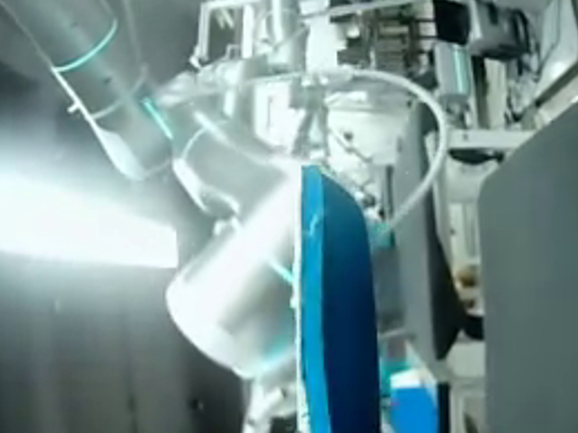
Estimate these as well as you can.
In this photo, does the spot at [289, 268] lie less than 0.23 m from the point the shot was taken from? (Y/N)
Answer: N
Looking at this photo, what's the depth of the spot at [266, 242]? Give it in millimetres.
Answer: Roughly 359 mm.
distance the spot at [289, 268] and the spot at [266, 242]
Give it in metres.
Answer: Somewhere around 0.027 m.
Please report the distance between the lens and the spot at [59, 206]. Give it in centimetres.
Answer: It's 217.5 cm away.
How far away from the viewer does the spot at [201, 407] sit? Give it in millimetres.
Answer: The depth is 4692 mm.
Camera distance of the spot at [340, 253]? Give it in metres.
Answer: The depth is 0.087 m.
